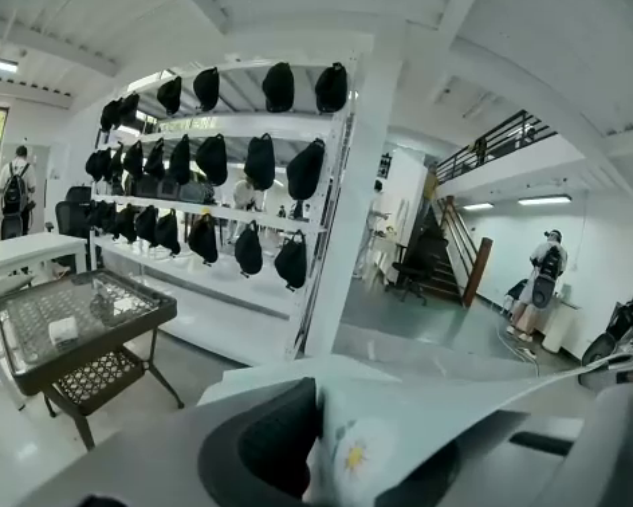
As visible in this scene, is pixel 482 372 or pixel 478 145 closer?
pixel 482 372

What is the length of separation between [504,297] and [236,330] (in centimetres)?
501.8

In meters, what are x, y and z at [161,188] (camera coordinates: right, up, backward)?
(-1.078, 0.489, -1.221)

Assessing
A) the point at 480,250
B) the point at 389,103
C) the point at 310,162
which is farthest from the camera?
the point at 480,250

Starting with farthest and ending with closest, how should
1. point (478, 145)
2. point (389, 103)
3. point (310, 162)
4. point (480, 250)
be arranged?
point (478, 145)
point (480, 250)
point (389, 103)
point (310, 162)

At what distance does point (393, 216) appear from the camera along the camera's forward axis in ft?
12.707

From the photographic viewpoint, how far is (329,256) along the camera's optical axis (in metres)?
1.398

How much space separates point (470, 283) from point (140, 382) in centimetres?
439.2

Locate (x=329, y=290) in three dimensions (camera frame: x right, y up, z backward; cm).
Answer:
(9.2, -26.4, -143.4)

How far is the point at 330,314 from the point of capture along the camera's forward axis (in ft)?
4.796

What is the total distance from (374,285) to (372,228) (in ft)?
3.002

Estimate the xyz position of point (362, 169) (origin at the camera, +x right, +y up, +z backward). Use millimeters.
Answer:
(307, 571, -1327)

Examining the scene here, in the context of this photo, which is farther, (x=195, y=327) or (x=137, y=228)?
(x=195, y=327)

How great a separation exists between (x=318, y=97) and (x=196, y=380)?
5.460ft

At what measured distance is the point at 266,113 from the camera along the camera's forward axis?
1.473 m

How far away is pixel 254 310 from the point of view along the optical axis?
1746 millimetres

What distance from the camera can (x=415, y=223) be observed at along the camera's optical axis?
10.371 feet

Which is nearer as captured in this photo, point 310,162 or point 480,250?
point 310,162

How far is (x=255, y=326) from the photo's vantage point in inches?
58.22

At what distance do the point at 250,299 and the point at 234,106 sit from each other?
1.512 metres

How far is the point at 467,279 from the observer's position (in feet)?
10.898

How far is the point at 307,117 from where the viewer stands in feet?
4.678

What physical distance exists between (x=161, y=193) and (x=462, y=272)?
4713 millimetres
